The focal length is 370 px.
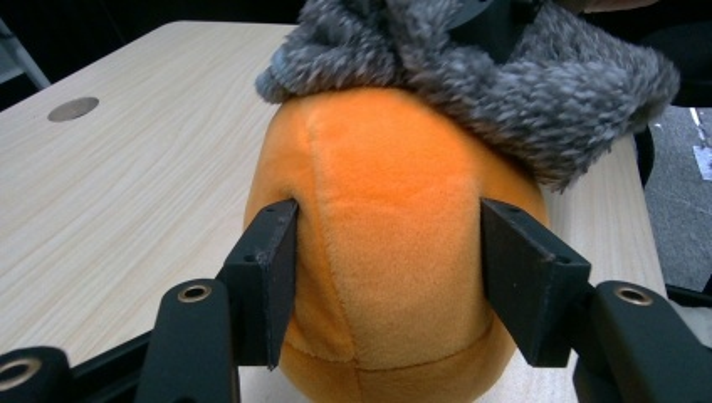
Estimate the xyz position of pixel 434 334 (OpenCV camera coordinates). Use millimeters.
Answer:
(17, 29, 80)

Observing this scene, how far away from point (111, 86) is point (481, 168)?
0.463 metres

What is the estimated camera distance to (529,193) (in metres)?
0.111

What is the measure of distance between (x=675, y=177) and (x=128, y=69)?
1483 mm

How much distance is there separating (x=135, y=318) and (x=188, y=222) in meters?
0.071

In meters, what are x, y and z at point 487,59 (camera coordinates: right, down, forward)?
(0.042, -0.045, 0.115)

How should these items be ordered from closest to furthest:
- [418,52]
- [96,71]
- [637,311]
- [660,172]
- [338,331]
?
[637,311]
[338,331]
[418,52]
[96,71]
[660,172]

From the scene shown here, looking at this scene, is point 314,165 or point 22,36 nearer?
point 314,165

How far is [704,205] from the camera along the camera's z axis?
41.69 inches

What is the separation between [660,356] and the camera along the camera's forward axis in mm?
49

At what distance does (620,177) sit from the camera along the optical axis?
0.805 ft

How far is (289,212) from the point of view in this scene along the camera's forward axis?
3.41 inches

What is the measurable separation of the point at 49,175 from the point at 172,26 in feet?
1.144

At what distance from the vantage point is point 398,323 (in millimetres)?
78

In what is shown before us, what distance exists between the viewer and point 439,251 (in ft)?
0.270

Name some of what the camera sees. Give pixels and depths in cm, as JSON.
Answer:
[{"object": "cloth", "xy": [471, 57], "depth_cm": 11.3}, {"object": "ball", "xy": [387, 244], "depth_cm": 8.2}]

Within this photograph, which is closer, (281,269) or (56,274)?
(281,269)

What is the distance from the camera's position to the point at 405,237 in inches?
3.23
